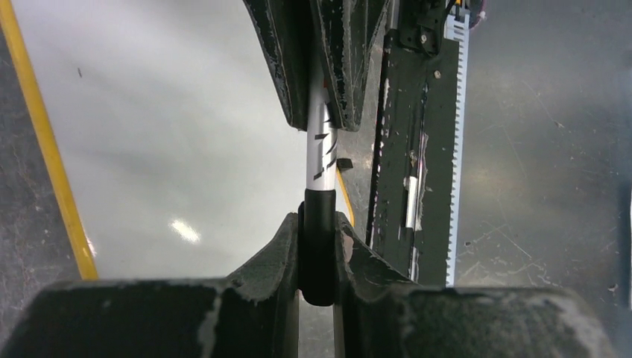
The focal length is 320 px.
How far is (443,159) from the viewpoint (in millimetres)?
457

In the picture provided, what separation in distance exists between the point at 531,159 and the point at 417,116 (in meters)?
0.20

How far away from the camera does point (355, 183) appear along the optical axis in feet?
1.40

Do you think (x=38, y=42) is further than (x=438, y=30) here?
No

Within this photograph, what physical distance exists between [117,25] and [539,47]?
59.5 cm

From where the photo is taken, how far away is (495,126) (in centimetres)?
48.6

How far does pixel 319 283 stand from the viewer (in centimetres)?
11.1

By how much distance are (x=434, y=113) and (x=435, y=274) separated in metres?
0.23

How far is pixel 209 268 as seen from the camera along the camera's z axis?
0.727ft

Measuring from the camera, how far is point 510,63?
50.6cm

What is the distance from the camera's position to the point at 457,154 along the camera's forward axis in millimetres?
465

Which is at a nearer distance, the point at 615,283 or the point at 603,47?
the point at 615,283

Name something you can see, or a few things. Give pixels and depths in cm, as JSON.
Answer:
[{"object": "black cap", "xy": [320, 242], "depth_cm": 10.9}]

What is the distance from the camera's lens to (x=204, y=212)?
232mm

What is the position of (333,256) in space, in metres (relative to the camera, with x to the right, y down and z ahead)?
(0.004, 0.026, 0.111)

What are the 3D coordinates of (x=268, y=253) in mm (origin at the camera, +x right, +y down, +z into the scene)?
(-16, 22, 98)

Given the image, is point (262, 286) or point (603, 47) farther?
point (603, 47)
